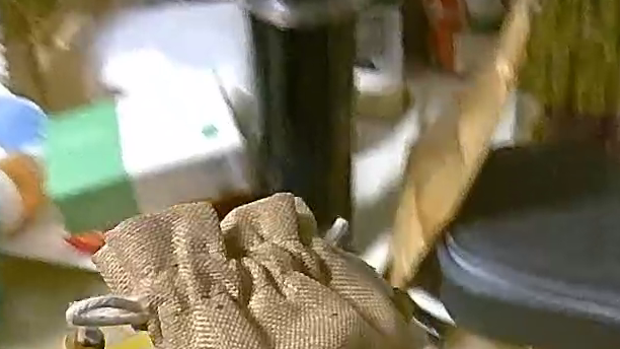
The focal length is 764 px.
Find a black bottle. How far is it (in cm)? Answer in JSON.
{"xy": [305, 79], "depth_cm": 41.9}
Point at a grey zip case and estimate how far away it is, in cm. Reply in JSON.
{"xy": [605, 263], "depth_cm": 40.1}
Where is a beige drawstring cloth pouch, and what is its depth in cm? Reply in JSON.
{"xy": [271, 312], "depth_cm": 15.3}
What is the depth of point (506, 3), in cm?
80.3
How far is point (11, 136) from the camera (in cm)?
59.2
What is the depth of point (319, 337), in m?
0.148
